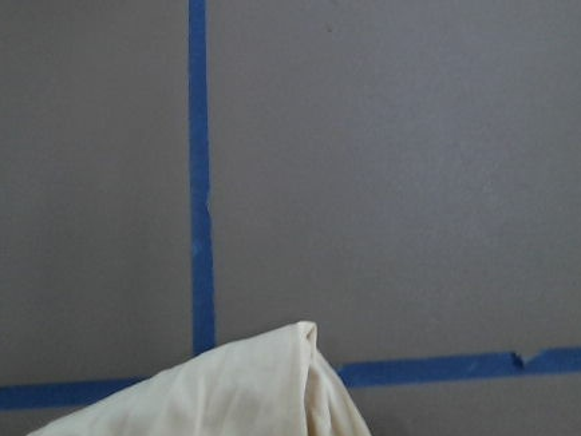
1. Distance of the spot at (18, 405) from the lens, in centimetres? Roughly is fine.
about 26 centimetres
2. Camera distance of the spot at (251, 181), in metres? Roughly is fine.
about 0.30 metres
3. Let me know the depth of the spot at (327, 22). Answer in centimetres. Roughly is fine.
about 35 centimetres
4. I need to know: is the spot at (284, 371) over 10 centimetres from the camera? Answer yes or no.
yes
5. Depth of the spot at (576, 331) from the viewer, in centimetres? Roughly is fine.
about 27 centimetres
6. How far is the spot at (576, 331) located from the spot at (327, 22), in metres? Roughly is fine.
about 0.20 metres
